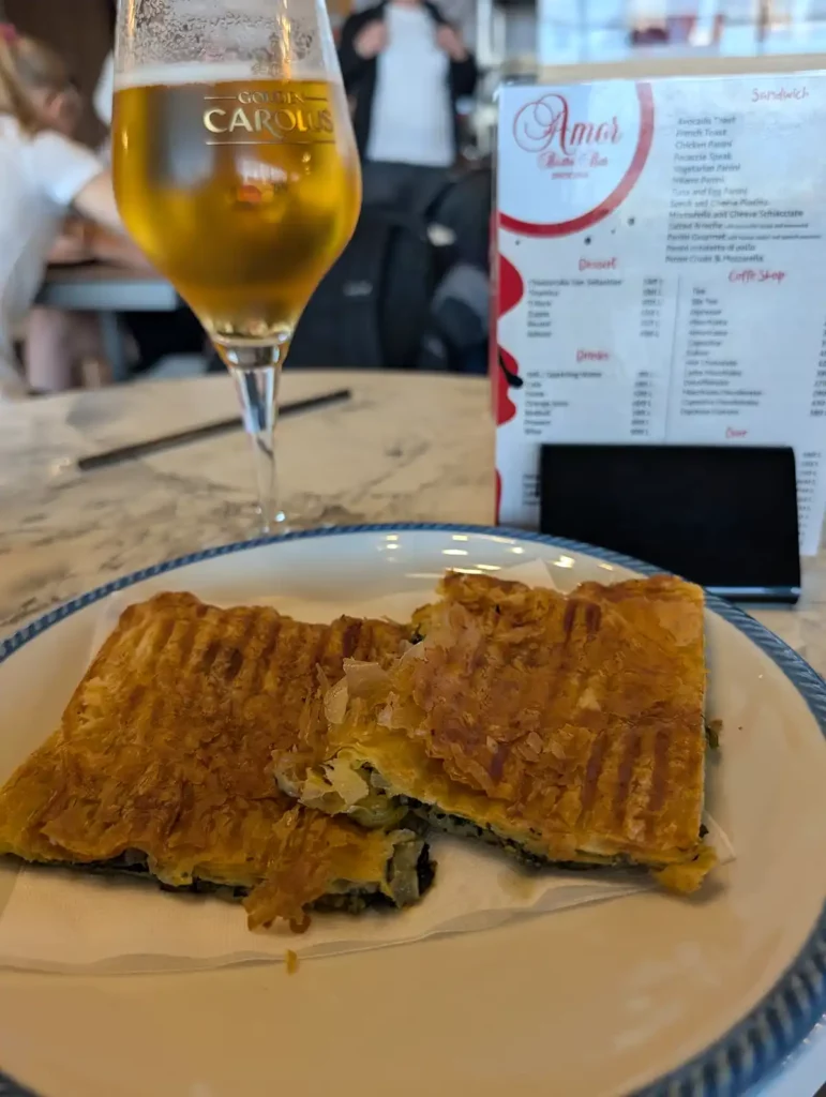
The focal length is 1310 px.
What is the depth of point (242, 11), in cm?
42.6
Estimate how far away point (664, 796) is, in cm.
34.5
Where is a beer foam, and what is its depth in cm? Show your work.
Position in the image: (208, 74)
Endpoints: (116, 78), (336, 74)
Size in pixels = sqrt((336 - 116)^2 + (78 - 74)^2) = 220 px
Actual size ≈ 7.2 cm
Distance from the camera = focal length * actual size / size in pixels = 1310 * 7.2 / 220 = 42.9 cm
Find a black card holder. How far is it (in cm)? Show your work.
Position in the image: (682, 510)
Endpoints: (540, 477), (796, 539)
Size in pixels = sqrt((796 - 540)^2 + (539 - 477)^2) = 263 px
Actual size ≈ 9.3 cm
Distance from the camera = focal length * actual size / size in pixels = 1310 * 9.3 / 263 = 46.3 cm
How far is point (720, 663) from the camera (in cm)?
39.1
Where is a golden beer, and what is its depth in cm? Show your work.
Position in the image: (238, 194)
Endpoints: (179, 72), (293, 328)
Size in pixels = sqrt((293 - 179)^2 + (328 - 72)^2) = 280 px
Actual size ≈ 9.5 cm
Distance from the camera = focal length * actual size / size in pixels = 1310 * 9.5 / 280 = 44.4 cm
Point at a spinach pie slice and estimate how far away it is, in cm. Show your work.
Position in the image: (531, 725)
Endpoints: (278, 751), (702, 722)
Size in pixels = sqrt((702 - 278)^2 + (751 - 722)^2) = 425 px
Actual size ≈ 11.6 cm
Distance from the camera = focal length * actual size / size in pixels = 1310 * 11.6 / 425 = 35.8 cm
